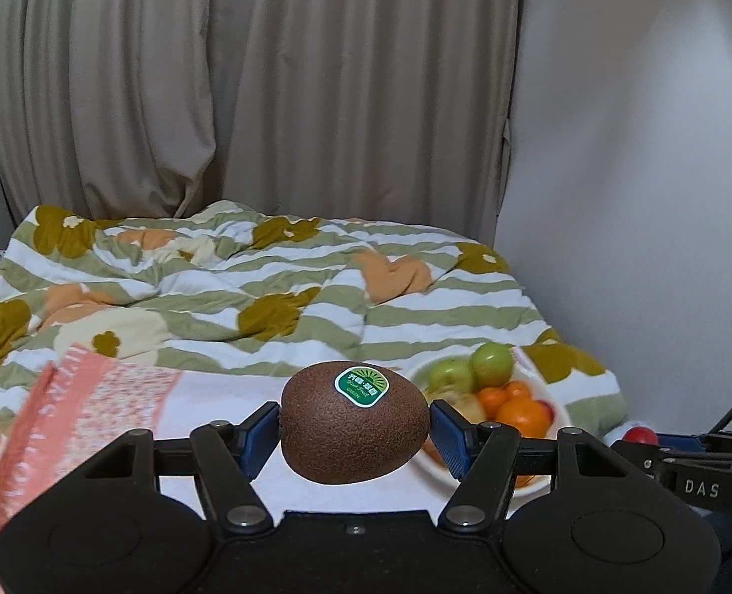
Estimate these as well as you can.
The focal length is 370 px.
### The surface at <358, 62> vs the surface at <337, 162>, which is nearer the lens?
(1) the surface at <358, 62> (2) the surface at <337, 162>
(1) the surface at <358, 62>

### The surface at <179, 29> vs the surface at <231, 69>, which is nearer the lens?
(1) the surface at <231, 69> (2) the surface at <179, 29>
(2) the surface at <179, 29>

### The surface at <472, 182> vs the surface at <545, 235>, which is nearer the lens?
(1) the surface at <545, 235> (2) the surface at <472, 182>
(1) the surface at <545, 235>

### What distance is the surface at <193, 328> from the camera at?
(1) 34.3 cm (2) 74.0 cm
(2) 74.0 cm

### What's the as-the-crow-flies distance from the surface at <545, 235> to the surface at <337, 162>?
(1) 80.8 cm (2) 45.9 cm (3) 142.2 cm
(1) 80.8 cm

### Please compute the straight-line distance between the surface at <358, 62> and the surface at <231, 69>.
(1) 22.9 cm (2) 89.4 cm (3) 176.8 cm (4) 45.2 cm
(4) 45.2 cm

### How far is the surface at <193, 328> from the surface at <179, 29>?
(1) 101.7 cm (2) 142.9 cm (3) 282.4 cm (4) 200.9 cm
(1) 101.7 cm

